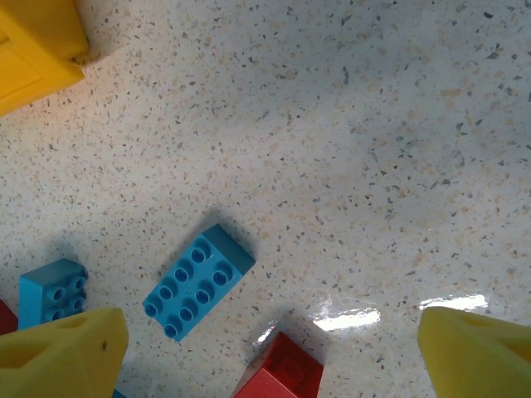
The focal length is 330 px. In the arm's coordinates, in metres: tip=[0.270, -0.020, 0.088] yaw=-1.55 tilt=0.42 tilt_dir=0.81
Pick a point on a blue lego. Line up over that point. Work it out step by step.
Blue lego: at (197, 282)
Spot straight below the gripper: (317, 244)
Error right in the image ≈ -0.060 m
Error up in the image ≈ -0.020 m
Image right, in the arm's axes = (cos(yaw), sin(yaw)) = (cos(-1.55), sin(-1.55)) = (0.021, -1.000)
Image up, in the arm's axes = (-sin(yaw), cos(yaw)) = (1.000, 0.021)
Move = error right × image right + error up × image up = -0.060 × (0.021, -1.000) + (-0.020) × (1.000, 0.021) = (-0.021, 0.060) m
Target = tip + move = (0.270, -0.020) + (-0.021, 0.060) = (0.249, 0.040) m
Distance to move = √((-0.021)² + 0.060²) = 0.064 m
Lined up already (within 0.02 m)? 0.064 ≥ 0.02, so no
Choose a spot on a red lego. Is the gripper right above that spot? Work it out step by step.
Red lego: at (282, 373)
Spot straight below the gripper: (317, 244)
Error right in the image ≈ -0.012 m
Error up in the image ≈ -0.060 m
Image right, in the arm's axes = (cos(yaw), sin(yaw)) = (cos(-1.55), sin(-1.55)) = (0.021, -1.000)
Image up, in the arm's axes = (-sin(yaw), cos(yaw)) = (1.000, 0.021)
Move = error right × image right + error up × image up = -0.012 × (0.021, -1.000) + (-0.060) × (1.000, 0.021) = (-0.060, 0.011) m
Target = tip + move = (0.270, -0.020) + (-0.060, 0.011) = (0.210, -0.009) m
Distance to move = √((-0.060)² + 0.011²) = 0.061 m
Lined up (within 0.02 m)? 0.061 ≥ 0.02, so no
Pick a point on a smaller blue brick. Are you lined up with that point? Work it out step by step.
Smaller blue brick: at (51, 293)
Spot straight below the gripper: (317, 244)
Error right in the image ≈ -0.159 m
Error up in the image ≈ -0.037 m
Image right, in the arm's axes = (cos(yaw), sin(yaw)) = (cos(-1.55), sin(-1.55)) = (0.021, -1.000)
Image up, in the arm's axes = (-sin(yaw), cos(yaw)) = (1.000, 0.021)
Move = error right × image right + error up × image up = -0.159 × (0.021, -1.000) + (-0.037) × (1.000, 0.021) = (-0.040, 0.158) m
Target = tip + move = (0.270, -0.020) + (-0.040, 0.158) = (0.230, 0.138) m
Distance to move = √((-0.040)² + 0.158²) = 0.163 m
Lined up (within 0.02 m)? 0.163 ≥ 0.02, so no
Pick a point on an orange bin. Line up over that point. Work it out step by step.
Orange bin: at (37, 41)
Spot straight below the gripper: (317, 244)
Error right in the image ≈ -0.124 m
Error up in the image ≈ 0.100 m
Image right, in the arm's axes = (cos(yaw), sin(yaw)) = (cos(-1.55), sin(-1.55)) = (0.021, -1.000)
Image up, in the arm's axes = (-sin(yaw), cos(yaw)) = (1.000, 0.021)
Move = error right × image right + error up × image up = -0.124 × (0.021, -1.000) + 0.100 × (1.000, 0.021) = (0.097, 0.126) m
Target = tip + move = (0.270, -0.020) + (0.097, 0.126) = (0.367, 0.106) m
Distance to move = √(0.097² + 0.126²) = 0.159 m
Lined up already (within 0.02 m)? 0.159 ≥ 0.02, so no
